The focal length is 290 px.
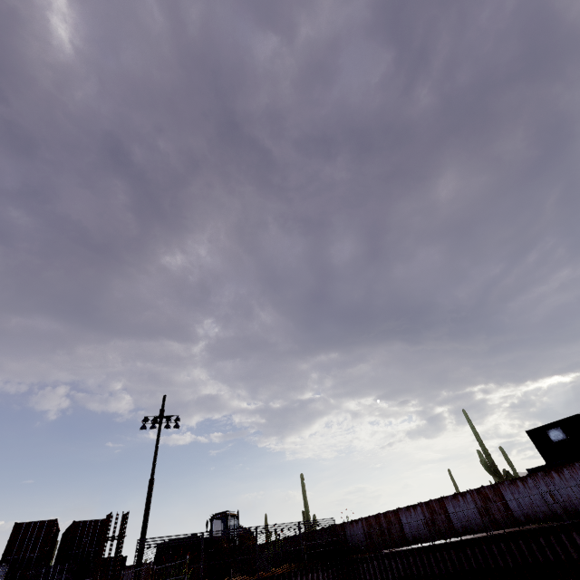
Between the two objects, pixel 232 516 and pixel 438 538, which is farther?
pixel 232 516

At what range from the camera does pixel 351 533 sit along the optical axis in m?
25.1

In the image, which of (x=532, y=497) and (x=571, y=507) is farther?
(x=532, y=497)

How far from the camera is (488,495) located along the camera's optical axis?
18.9 metres

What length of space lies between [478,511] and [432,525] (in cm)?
355

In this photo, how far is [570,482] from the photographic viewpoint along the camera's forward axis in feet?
53.4

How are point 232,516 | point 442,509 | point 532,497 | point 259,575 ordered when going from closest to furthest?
point 532,497 → point 259,575 → point 442,509 → point 232,516

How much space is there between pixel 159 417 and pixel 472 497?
73.7 feet

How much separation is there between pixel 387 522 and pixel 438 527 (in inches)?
166

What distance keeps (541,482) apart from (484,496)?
3532 millimetres

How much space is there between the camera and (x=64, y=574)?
64.8 feet

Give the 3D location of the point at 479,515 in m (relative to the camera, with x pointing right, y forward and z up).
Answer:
(12.35, 18.86, -14.65)

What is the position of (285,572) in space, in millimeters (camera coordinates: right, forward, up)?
(-344, 20016, -19484)

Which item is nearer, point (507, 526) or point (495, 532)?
point (507, 526)

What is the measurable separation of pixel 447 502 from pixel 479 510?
362 centimetres

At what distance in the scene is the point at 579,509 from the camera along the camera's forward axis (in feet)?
51.5

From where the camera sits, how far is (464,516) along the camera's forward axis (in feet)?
63.9

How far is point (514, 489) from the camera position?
59.0ft

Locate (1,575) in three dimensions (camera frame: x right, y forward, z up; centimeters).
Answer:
(-1701, 1709, -1685)

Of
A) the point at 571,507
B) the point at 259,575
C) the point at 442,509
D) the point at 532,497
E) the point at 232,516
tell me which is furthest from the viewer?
the point at 232,516

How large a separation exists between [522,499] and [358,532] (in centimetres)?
1348

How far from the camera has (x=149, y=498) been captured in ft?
60.2

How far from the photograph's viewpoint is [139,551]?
1622 cm
